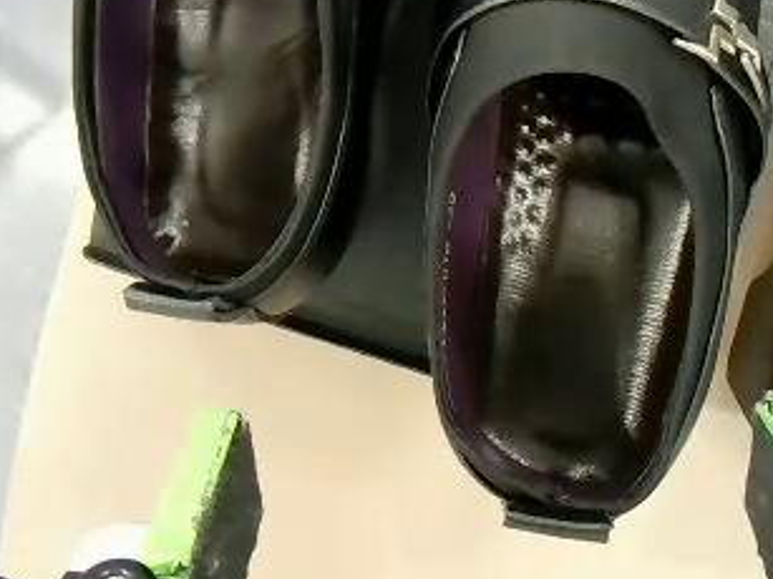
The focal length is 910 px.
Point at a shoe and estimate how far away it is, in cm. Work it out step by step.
Position in the image: (555, 167)
Edge pixels: (438, 42), (758, 56)
Span in the image = √((758 - 438)² + (56 - 42)²) = 320 px
Physical span ≈ 7.1 cm
Distance from the camera = focal length · physical span / span in the image = 910 · 7.1 / 320 = 20.2 cm
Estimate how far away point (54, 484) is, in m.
0.356
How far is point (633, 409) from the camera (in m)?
0.205
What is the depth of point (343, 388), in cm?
35.6
